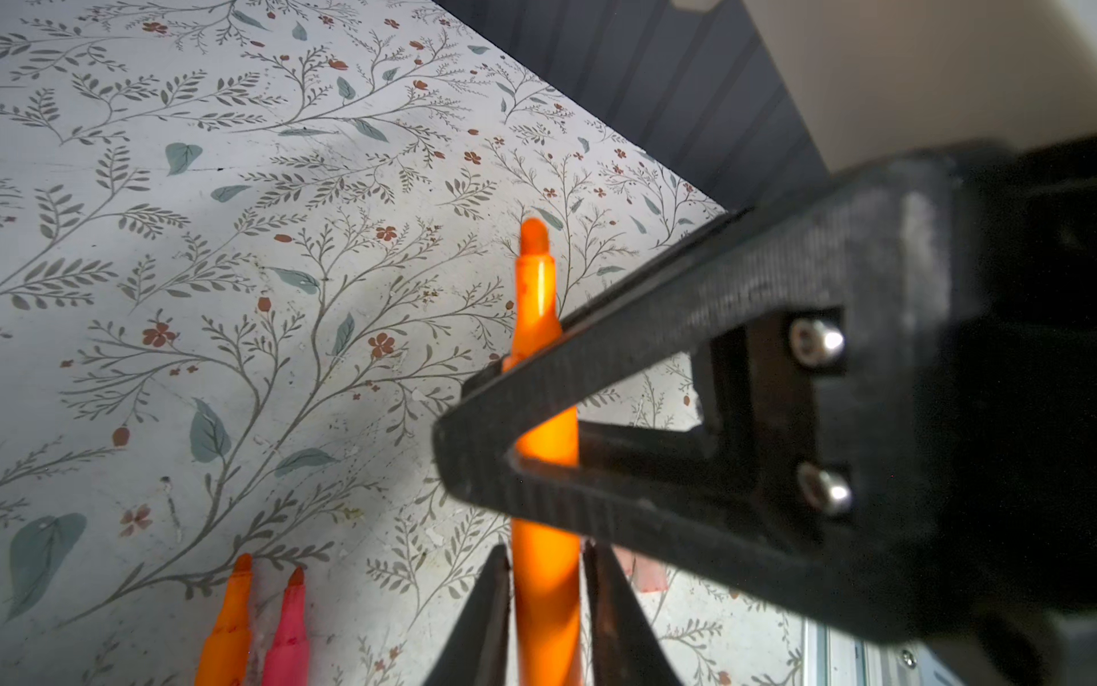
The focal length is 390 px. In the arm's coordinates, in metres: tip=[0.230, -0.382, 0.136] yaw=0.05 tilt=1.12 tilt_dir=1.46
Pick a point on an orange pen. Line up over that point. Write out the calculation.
Orange pen: pixel (543, 549)
Where the gripper would land: (546, 565)
Error right in the image ≈ -0.005 m
Error up in the image ≈ 0.001 m
Image right, in the arm's axes = (cos(yaw), sin(yaw)) = (cos(0.05), sin(0.05)) = (0.999, 0.050)
Image up, in the arm's axes = (-sin(yaw), cos(yaw)) = (-0.050, 0.999)
Move = error right × image right + error up × image up = -0.005 × (0.999, 0.050) + 0.001 × (-0.050, 0.999) = (-0.005, 0.001) m
New position = tip + move = (0.230, -0.382) + (-0.005, 0.001) = (0.225, -0.381) m
Length of the move = √((-0.005)² + 0.001²) = 0.005 m
Lined up before the move (within 0.02 m)? 0.005 < 0.02, so yes
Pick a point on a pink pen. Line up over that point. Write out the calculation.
Pink pen: pixel (287, 658)
Where the gripper would land: (546, 565)
Error right in the image ≈ -0.068 m
Error up in the image ≈ -0.018 m
Image right, in the arm's axes = (cos(yaw), sin(yaw)) = (cos(0.05), sin(0.05)) = (0.999, 0.050)
Image up, in the arm's axes = (-sin(yaw), cos(yaw)) = (-0.050, 0.999)
Move = error right × image right + error up × image up = -0.068 × (0.999, 0.050) + (-0.018) × (-0.050, 0.999) = (-0.067, -0.021) m
New position = tip + move = (0.230, -0.382) + (-0.067, -0.021) = (0.163, -0.403) m
Length of the move = √((-0.067)² + (-0.021)²) = 0.070 m
Lined up before the move (within 0.02 m)? 0.070 ≥ 0.02, so no
